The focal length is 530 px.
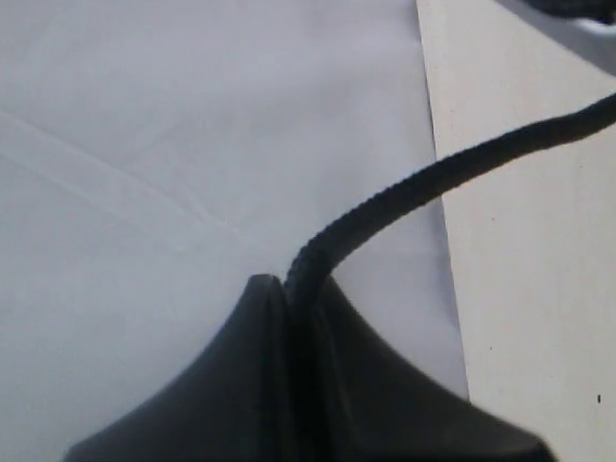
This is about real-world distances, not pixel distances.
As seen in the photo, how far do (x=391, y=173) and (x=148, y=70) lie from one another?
254 mm

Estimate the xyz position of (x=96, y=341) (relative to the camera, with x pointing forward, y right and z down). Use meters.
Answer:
(0.424, -0.166, 0.087)

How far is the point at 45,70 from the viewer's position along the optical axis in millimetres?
455

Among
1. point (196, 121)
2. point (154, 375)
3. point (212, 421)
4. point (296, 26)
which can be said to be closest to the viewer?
point (212, 421)

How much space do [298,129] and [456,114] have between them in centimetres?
15.1

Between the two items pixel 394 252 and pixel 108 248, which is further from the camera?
pixel 394 252

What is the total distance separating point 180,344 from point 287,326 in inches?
14.37

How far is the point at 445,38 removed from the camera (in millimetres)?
526

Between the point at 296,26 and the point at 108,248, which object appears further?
the point at 296,26

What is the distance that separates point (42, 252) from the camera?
42.5 centimetres

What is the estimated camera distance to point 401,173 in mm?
539

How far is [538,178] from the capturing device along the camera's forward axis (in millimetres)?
401

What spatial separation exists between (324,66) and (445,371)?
0.32m

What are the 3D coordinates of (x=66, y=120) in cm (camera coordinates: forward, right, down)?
(45.2, -20.8, -9.6)

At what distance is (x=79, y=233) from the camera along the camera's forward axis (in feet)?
1.43

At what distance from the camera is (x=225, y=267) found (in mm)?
467

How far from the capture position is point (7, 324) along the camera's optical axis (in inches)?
16.06

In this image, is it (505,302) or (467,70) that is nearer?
(505,302)

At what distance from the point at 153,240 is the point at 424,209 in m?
0.26

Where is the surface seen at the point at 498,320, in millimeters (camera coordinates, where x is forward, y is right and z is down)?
(453, 155, 72)

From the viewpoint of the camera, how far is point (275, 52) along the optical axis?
0.53 meters

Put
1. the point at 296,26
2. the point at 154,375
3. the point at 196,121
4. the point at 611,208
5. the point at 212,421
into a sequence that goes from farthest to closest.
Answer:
the point at 296,26 > the point at 196,121 > the point at 154,375 > the point at 611,208 > the point at 212,421

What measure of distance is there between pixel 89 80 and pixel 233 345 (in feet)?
1.47
